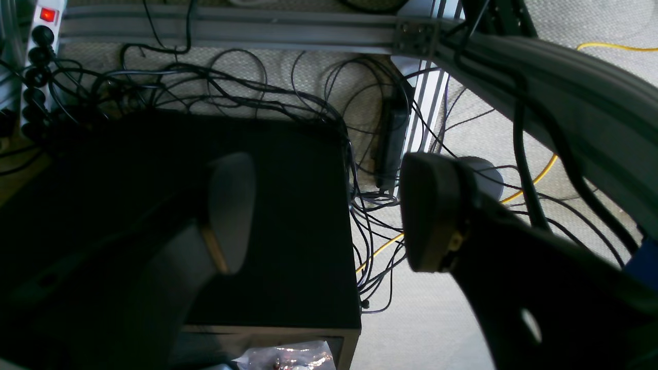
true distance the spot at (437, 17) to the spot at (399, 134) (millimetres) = 228
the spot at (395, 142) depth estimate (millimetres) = 634
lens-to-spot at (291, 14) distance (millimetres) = 496
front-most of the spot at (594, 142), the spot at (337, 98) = spot at (594, 142)
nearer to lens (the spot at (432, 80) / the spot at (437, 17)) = spot at (437, 17)
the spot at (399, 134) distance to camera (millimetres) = 623
